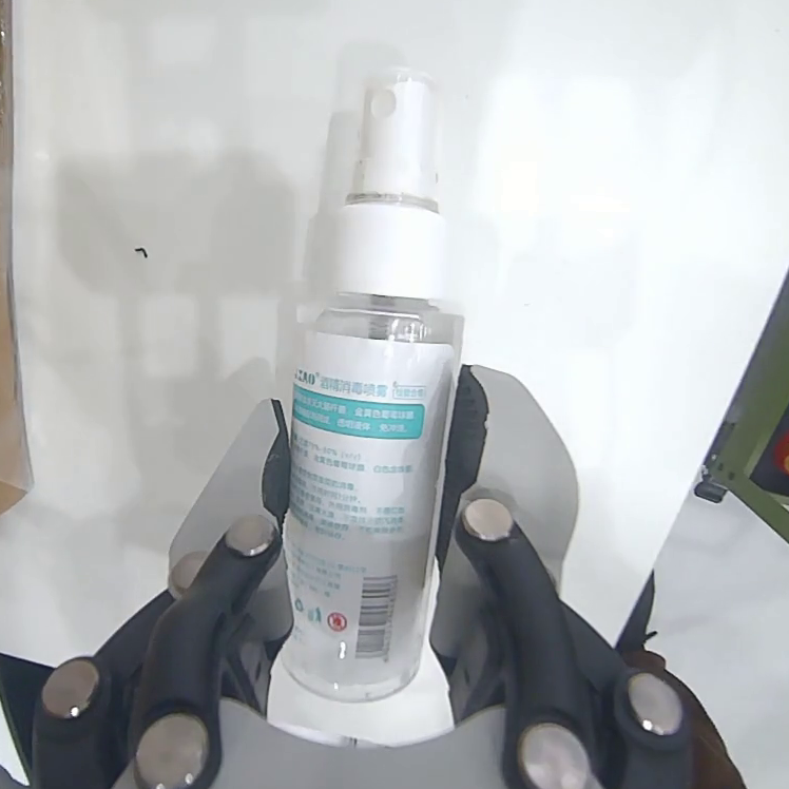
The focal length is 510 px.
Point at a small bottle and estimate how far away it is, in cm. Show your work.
Position in the image: (377, 367)
Edges: (294, 375), (450, 394)
Size in pixels = √((450 − 294)² + (394 − 375)²) = 157 px
Real size ≈ 3.4 cm
Depth = focal length × real size ÷ size in pixels = 510 × 3.4 ÷ 157 = 11.0 cm
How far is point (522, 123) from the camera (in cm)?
13.4
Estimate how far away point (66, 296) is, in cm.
16.6
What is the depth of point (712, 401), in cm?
15.3
